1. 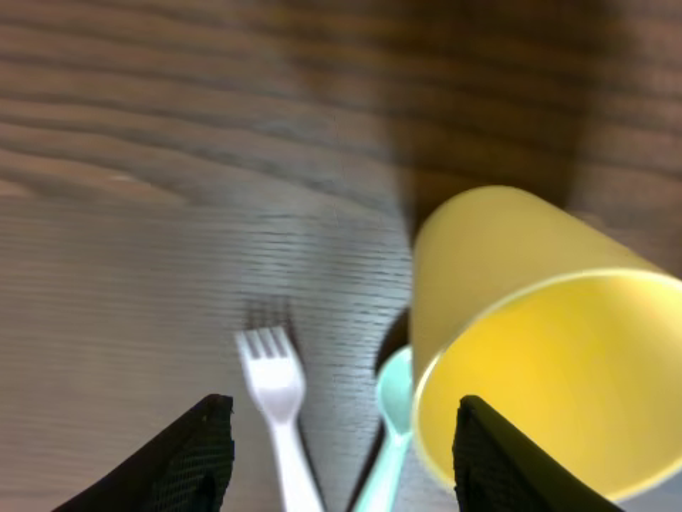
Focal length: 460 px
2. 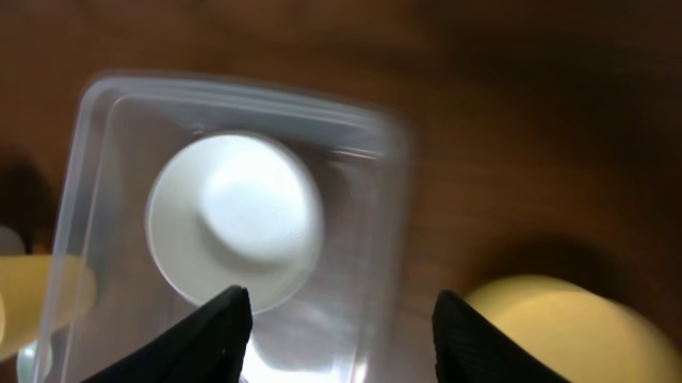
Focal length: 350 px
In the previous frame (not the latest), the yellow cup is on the right.
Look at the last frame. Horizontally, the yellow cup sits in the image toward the left.
